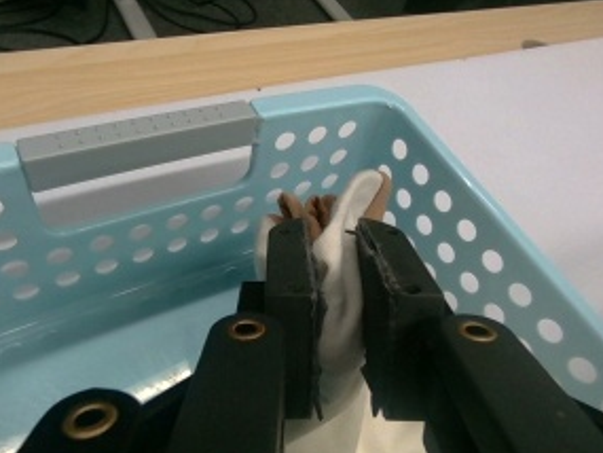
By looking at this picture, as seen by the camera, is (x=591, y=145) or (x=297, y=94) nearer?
(x=297, y=94)

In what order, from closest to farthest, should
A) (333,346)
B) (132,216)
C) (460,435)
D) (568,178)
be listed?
1. (460,435)
2. (333,346)
3. (132,216)
4. (568,178)

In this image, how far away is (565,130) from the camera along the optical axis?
37.3 cm

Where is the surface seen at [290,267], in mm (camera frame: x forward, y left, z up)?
(84, 2, -8)

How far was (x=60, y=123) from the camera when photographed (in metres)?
0.253

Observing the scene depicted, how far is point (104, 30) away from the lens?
1380 millimetres

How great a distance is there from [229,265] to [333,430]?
14.7 cm

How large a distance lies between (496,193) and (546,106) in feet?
0.447

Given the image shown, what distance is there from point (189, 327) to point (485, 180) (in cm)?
22.0

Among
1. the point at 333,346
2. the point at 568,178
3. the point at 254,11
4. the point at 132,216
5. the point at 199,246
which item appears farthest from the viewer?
the point at 254,11

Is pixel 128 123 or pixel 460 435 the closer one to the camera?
pixel 460 435

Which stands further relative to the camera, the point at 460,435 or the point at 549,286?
the point at 549,286

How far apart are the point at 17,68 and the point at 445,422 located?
0.340 meters

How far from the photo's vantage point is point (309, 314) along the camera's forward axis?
7.6 centimetres

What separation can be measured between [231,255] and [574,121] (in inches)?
12.71

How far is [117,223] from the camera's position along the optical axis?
17.0 centimetres

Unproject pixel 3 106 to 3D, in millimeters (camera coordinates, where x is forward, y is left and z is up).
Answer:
(276, 183, 73)

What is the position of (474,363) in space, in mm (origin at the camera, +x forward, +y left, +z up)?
(63, -24, -19)

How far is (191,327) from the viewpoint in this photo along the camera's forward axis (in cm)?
20.2

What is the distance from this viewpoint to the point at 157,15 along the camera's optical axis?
1.479 m

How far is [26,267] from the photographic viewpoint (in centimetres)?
16.2

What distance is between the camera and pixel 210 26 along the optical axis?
4.962 feet
